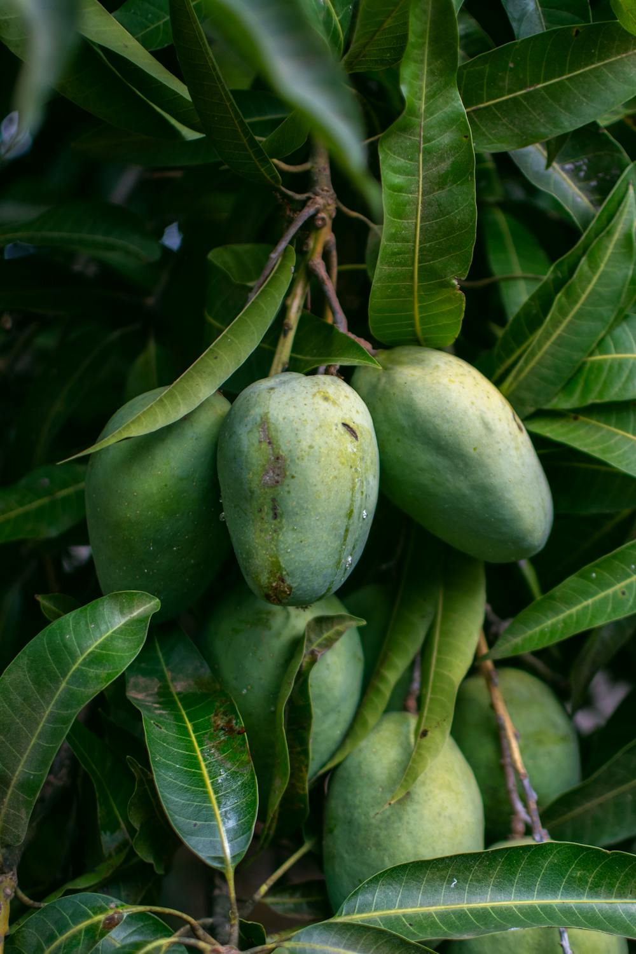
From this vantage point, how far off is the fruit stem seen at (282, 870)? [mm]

610 mm

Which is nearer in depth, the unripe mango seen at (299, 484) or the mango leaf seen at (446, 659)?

the unripe mango

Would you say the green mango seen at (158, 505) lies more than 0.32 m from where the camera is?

yes

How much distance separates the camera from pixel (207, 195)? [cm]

82.7 cm

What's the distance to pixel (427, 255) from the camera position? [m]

0.577 m

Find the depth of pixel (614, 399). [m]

0.646 m

